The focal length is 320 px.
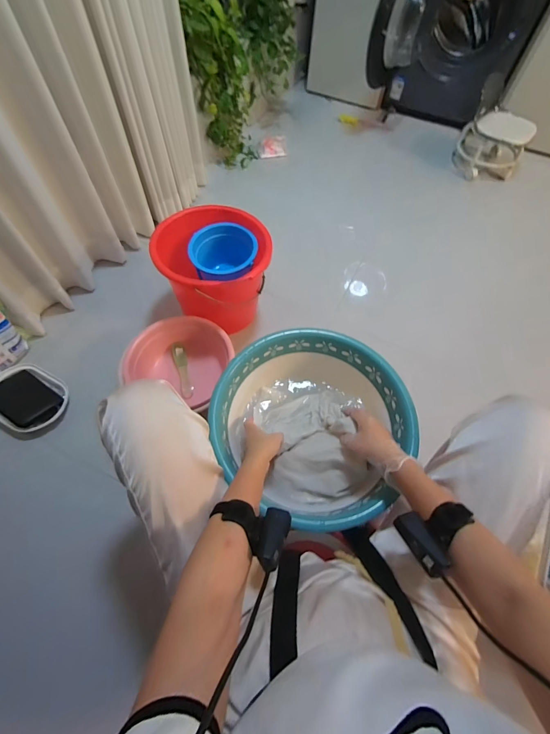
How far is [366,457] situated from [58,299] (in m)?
1.126

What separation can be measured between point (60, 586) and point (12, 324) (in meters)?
0.904

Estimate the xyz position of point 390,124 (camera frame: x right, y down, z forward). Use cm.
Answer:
(73.9, -155.5, 205.3)

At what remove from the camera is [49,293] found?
1.080m

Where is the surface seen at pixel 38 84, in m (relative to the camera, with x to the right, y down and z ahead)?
(-0.589, -0.705, 0.798)

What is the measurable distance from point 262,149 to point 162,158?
726 millimetres

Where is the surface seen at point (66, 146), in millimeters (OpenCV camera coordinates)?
(-595, -628, 914)

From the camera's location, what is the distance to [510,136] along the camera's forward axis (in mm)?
1623

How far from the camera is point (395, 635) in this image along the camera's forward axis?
13.99 inches

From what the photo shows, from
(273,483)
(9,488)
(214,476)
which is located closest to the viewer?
(214,476)

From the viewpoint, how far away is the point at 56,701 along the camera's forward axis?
1.012 metres

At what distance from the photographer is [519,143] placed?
158.1 centimetres

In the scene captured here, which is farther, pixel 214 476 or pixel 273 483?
pixel 273 483

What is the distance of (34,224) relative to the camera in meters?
0.947

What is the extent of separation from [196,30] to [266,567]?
1.805 metres

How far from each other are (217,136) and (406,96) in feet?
3.983

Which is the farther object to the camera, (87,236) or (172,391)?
(87,236)

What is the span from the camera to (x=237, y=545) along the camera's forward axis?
1.272 ft

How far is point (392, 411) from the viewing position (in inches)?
24.73

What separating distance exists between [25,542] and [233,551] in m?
1.067

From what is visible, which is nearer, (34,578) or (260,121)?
(34,578)

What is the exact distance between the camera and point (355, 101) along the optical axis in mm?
2018

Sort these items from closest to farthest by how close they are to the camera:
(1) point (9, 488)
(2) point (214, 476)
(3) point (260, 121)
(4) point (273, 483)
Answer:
(2) point (214, 476)
(4) point (273, 483)
(1) point (9, 488)
(3) point (260, 121)
